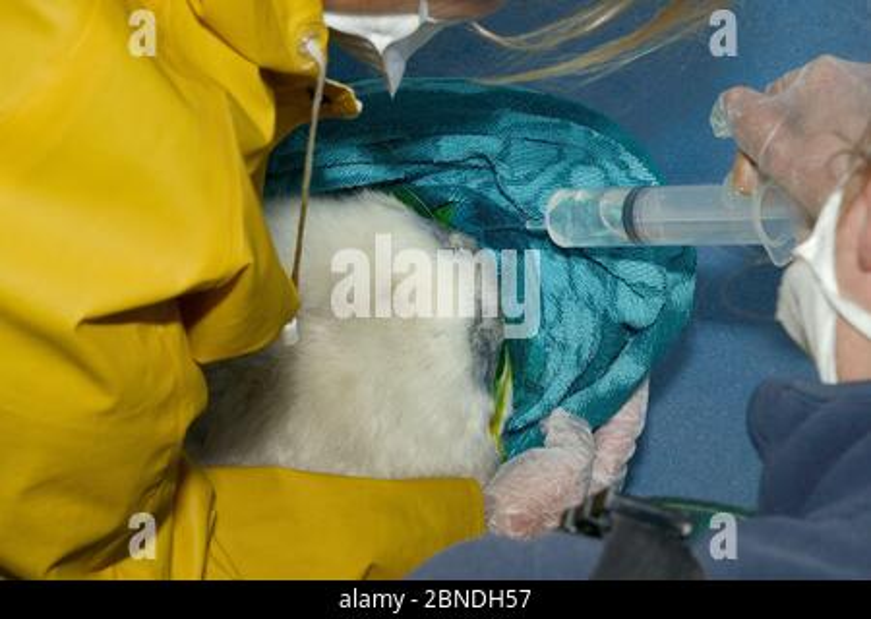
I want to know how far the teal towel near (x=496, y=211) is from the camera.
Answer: 1.439 m
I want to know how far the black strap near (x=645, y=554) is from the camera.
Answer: 0.963 m
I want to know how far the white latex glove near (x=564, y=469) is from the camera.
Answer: 1.410 m
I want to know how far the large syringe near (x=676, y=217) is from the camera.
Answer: 1.364 m
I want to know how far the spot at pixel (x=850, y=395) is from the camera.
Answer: 1.029 m
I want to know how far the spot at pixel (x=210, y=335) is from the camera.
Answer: 1.169 m
